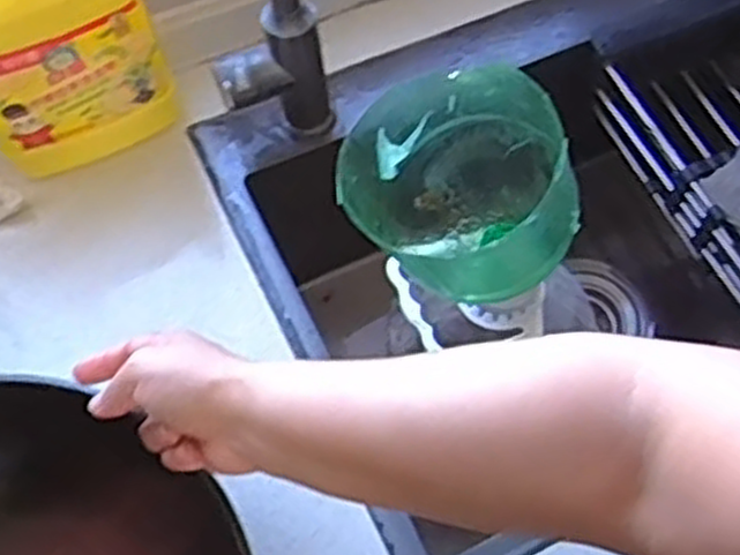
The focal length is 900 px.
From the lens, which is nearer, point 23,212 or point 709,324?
point 23,212

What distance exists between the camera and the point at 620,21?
83.9 centimetres

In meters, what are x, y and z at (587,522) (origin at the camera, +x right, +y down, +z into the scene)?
(0.086, 0.097, 0.355)

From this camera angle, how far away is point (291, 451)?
1.428 feet

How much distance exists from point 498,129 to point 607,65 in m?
0.372

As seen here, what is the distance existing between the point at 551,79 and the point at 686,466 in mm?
613

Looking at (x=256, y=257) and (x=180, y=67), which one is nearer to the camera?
(x=256, y=257)

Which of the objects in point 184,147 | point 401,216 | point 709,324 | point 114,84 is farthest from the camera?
point 709,324

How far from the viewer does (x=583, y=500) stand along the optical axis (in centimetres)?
35.0

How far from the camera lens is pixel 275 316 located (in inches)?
27.66

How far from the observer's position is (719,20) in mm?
845

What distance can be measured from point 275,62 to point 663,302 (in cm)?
62.3

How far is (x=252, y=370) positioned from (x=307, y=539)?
0.205 meters

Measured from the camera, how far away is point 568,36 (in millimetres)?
829

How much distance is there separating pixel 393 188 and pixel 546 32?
15.71 inches

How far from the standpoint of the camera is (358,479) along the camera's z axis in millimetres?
418

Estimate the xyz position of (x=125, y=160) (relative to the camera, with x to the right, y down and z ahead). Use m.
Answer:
(-0.206, -0.099, 0.784)

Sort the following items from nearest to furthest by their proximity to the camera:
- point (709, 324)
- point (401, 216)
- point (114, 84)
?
point (401, 216)
point (114, 84)
point (709, 324)

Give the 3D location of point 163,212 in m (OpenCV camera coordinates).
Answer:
(-0.169, -0.053, 0.759)

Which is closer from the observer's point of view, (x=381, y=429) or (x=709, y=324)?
(x=381, y=429)

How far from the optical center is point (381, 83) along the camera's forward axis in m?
0.816

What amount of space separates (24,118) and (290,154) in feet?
0.681

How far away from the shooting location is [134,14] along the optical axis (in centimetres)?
67.9
